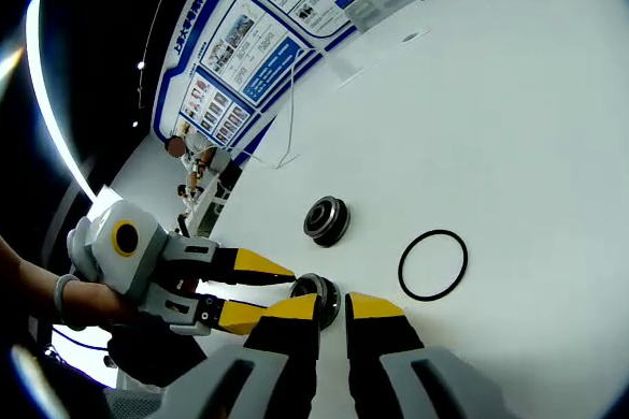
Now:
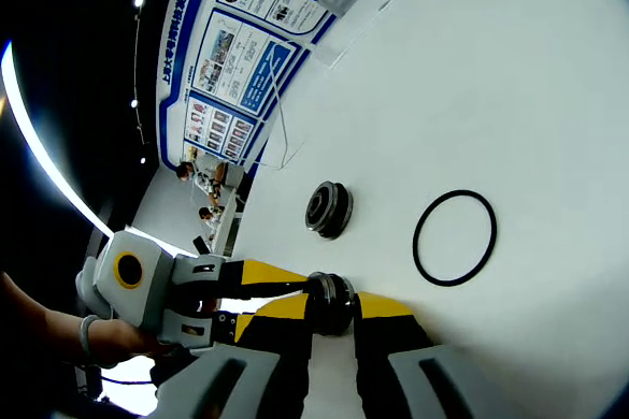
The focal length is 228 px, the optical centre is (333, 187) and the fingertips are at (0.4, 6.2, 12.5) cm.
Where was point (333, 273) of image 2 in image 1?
[324, 277]
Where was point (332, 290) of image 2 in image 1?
[325, 292]
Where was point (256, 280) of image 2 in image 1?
[247, 268]
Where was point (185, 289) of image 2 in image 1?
[174, 265]
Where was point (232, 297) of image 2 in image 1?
[219, 280]
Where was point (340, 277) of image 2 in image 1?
[330, 281]
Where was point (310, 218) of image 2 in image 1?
[309, 226]
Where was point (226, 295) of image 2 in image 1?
[213, 278]
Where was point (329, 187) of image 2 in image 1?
[332, 202]
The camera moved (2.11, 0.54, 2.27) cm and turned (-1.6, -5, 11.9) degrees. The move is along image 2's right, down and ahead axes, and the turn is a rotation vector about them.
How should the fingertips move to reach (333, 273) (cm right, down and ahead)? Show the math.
Match in image 1: (324, 277)
Lens distortion: small
With the camera's turn undone = (324, 277) rotated by (1.6, 5, -11.9) degrees = (362, 268)
Parallax in x = 362 − 333 = 29 px
Pixels from centre = 362 − 333 = 29 px
Depth = (focal length × move right − pixels from centre × move ahead) / parallax = (228 × 2.11 − 29 × 2.27) / 29 = (481.08 − 65.83) / 29 = 415.25 / 29 = 14.3 cm
Right of the camera ≈ 0.0 cm
Down from the camera ≈ 5.7 cm
Offset = (right, down, depth) − fingertips = (0.0, 5.7, 14.3) − (0.4, 6.2, 12.5) = (-0.4, -0.5, 1.8) cm
Would closing now pinch that exact spot? no
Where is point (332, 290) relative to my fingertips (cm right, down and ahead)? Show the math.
Match in image 1: (325, 292)
Lens distortion: small
With the camera's turn undone = (325, 292) rotated by (1.6, 5, -11.9) degrees = (366, 282)
Parallax in x = 366 − 332 = 34 px
Pixels from centre = 366 − 333 = 33 px
Depth = (focal length × move right − pixels from centre × move ahead) / parallax = (228 × 2.11 − 33 × 2.27) / 34 = (481.08 − 74.91) / 34 = 406.17 / 34 = 11.9 cm
Right of the camera ≈ 0.0 cm
Down from the camera ≈ 5.8 cm
Offset = (right, down, depth) − fingertips = (0.0, 5.8, 11.9) − (0.4, 6.2, 12.5) = (-0.4, -0.4, -0.6) cm
Would closing now pinch that exact spot? yes
